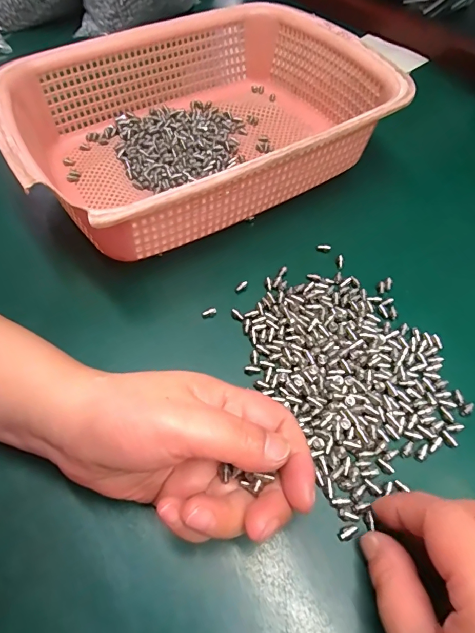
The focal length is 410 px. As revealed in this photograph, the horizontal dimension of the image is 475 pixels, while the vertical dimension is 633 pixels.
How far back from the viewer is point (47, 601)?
0.651 feet

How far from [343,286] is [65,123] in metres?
0.290

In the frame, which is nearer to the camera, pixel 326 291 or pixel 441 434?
pixel 441 434

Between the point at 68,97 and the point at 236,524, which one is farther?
the point at 68,97

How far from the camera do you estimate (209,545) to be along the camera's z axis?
213 mm

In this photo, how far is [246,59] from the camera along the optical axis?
16.32 inches

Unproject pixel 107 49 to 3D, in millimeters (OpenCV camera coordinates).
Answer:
(-114, -234, 345)

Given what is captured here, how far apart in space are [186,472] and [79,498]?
0.205 feet

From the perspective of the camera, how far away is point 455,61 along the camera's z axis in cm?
47.0

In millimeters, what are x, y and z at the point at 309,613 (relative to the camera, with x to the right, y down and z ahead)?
(33, 139, 202)

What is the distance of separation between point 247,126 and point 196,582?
14.53 inches

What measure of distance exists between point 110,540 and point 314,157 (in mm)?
274

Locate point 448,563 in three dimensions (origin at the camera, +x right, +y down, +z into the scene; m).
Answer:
(0.079, 0.092, 0.162)

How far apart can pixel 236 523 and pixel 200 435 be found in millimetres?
42

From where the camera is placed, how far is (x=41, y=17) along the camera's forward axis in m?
0.493

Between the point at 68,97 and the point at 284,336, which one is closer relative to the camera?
the point at 284,336

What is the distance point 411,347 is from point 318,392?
0.072 m

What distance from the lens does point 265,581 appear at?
0.679 ft

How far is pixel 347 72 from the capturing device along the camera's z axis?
353 millimetres

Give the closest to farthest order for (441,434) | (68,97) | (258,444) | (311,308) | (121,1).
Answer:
1. (258,444)
2. (441,434)
3. (311,308)
4. (68,97)
5. (121,1)

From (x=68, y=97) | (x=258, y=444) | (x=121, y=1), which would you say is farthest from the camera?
(x=121, y=1)

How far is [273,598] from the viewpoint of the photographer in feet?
0.669

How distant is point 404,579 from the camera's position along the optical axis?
18.6 cm
